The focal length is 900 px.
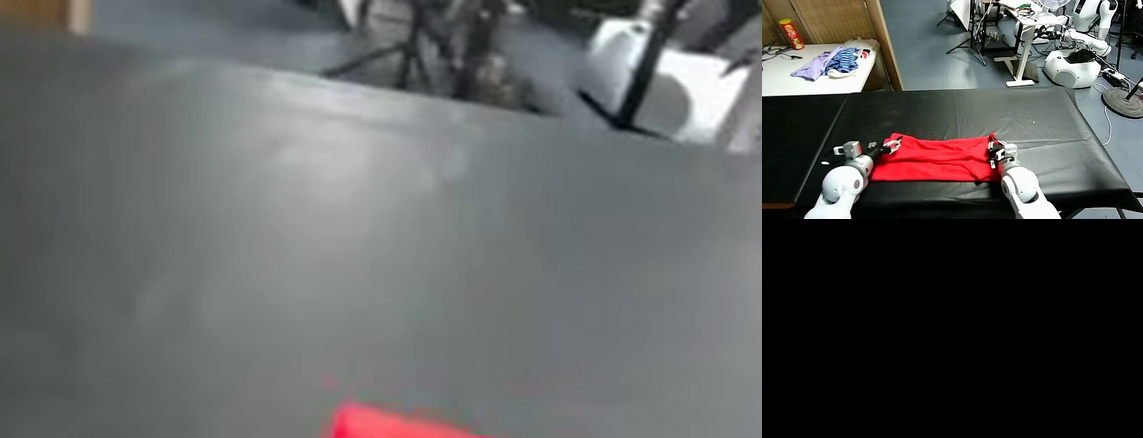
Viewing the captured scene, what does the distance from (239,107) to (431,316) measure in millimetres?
170

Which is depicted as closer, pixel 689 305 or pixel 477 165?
pixel 689 305

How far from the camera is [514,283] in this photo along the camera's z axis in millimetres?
383

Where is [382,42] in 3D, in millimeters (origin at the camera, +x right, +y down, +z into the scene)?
(-1, -590, 3065)

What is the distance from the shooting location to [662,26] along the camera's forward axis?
2.372m

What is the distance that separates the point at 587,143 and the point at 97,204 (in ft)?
0.989

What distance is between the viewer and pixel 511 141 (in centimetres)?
51.0

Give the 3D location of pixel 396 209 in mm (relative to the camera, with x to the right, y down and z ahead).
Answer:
(6, -4, 409)

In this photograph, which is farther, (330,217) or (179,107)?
(179,107)

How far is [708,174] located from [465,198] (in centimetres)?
18.9

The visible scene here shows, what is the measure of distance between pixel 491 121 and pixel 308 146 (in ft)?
0.435

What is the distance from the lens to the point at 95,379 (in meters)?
0.266

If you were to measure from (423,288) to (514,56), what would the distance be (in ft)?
10.022

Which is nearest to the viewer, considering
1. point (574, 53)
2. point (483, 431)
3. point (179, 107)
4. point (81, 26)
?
point (483, 431)

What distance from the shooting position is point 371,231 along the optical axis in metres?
0.387

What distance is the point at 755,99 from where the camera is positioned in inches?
69.32

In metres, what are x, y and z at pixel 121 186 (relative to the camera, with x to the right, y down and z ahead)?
(-0.106, -0.013, 0.364)

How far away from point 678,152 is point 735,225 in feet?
0.289

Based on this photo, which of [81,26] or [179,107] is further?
[81,26]

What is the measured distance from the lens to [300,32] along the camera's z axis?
2.986 m

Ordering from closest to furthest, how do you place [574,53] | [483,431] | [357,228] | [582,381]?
[483,431], [582,381], [357,228], [574,53]

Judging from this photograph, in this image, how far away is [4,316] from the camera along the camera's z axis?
0.280 m

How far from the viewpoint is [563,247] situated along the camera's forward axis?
0.421 meters
